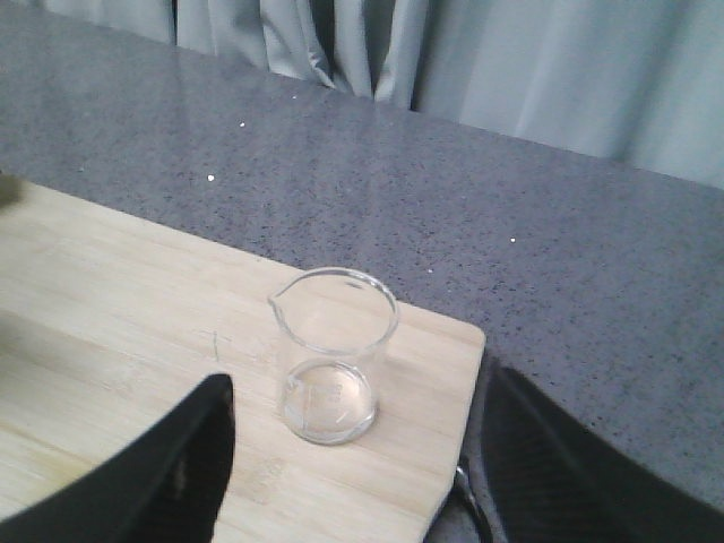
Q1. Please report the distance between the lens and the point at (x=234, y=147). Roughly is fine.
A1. About 19 inches from the camera.

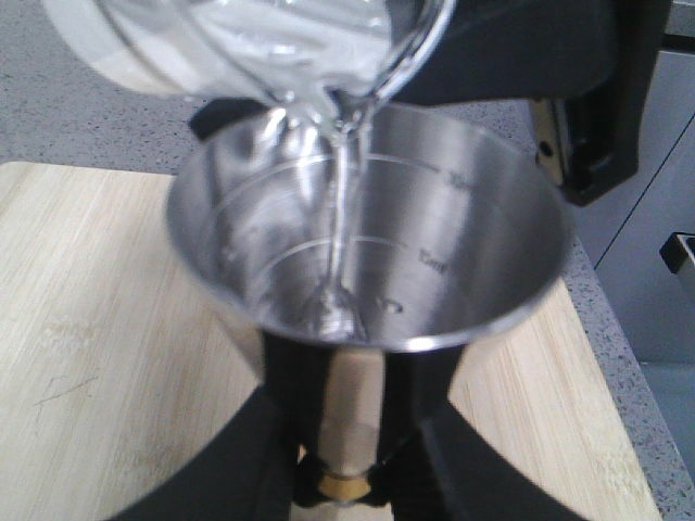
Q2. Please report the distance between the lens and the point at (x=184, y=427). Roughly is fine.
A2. About 7 inches from the camera.

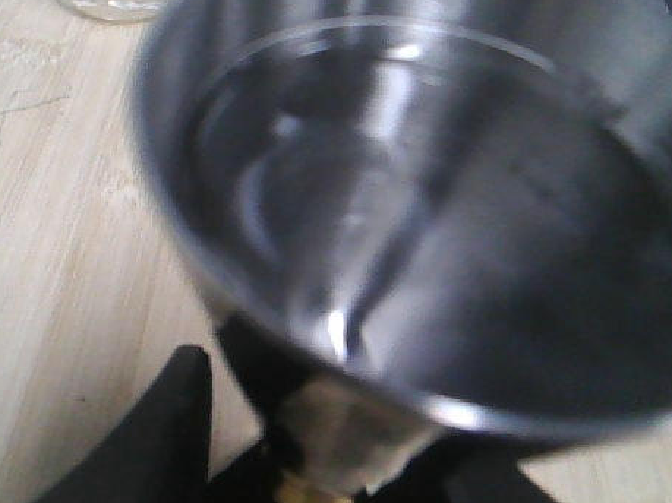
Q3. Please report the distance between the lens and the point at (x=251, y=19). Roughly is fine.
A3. About 3 inches from the camera.

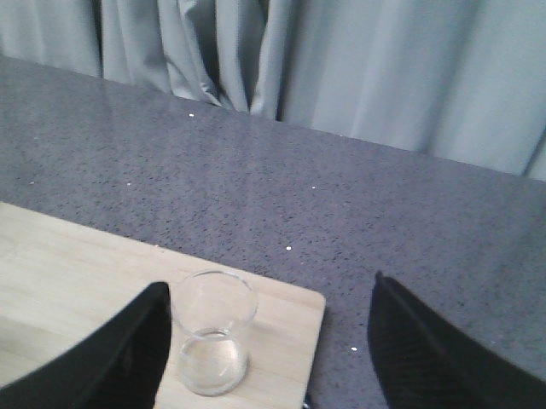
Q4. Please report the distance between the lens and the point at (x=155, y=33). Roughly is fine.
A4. About 24 inches from the camera.

